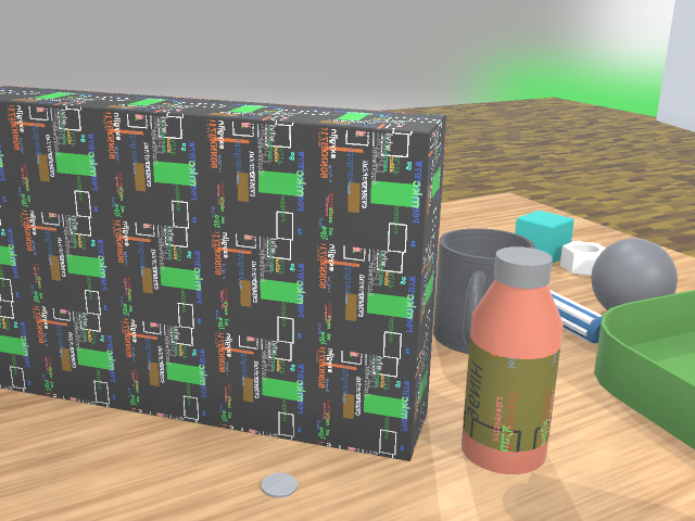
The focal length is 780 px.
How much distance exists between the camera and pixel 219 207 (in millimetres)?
426

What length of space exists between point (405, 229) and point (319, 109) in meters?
0.093

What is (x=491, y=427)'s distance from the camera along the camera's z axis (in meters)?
0.432

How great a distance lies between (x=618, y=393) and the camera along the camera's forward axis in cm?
51.9

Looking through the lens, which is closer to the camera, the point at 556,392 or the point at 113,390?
the point at 113,390

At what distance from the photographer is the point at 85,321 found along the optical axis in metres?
0.478

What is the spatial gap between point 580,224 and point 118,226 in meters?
0.597

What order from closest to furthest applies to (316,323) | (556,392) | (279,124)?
(279,124) → (316,323) → (556,392)

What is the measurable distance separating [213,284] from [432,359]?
0.195 metres

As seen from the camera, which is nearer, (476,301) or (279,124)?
(279,124)

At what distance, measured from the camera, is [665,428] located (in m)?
0.485

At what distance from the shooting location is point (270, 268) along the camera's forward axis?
16.94 inches

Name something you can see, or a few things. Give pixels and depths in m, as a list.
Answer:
- ball (632, 272): 0.608 m
- bottle (513, 366): 0.416 m
- coin (279, 485): 0.421 m
- nut (580, 256): 0.734 m

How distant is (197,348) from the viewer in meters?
0.462

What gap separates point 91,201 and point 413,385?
0.212 meters

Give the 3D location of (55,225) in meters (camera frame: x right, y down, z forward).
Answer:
(-0.173, -0.021, 0.460)

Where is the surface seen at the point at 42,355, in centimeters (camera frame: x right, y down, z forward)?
(-19.5, 6.1, 49.6)

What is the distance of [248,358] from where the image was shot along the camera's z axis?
454 millimetres
